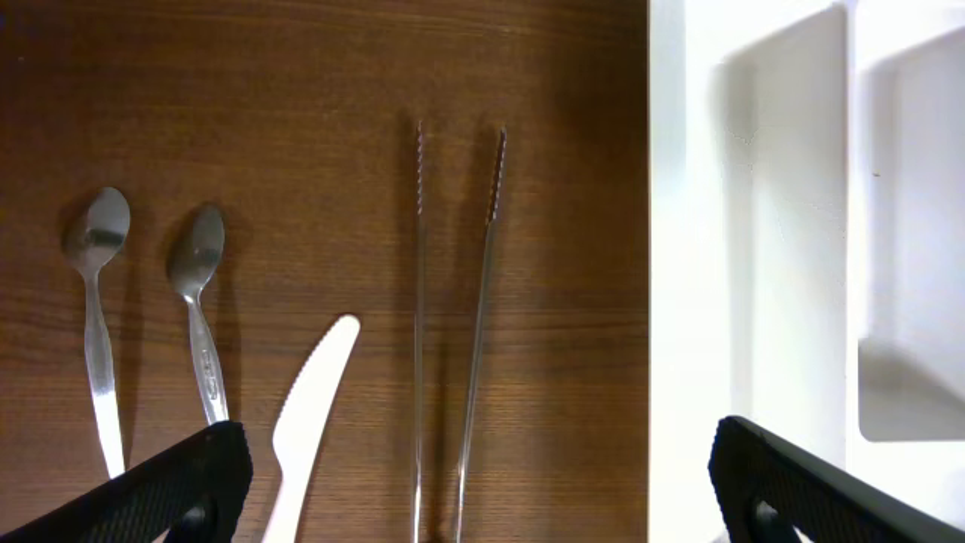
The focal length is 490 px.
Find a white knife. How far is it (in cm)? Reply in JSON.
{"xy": [303, 417], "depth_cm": 23.7}
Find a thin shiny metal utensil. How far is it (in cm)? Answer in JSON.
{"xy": [95, 236], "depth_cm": 22.9}
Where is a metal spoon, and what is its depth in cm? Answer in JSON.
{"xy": [199, 248], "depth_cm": 23.4}
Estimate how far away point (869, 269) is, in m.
0.26
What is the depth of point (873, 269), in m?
0.26
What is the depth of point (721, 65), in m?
0.26
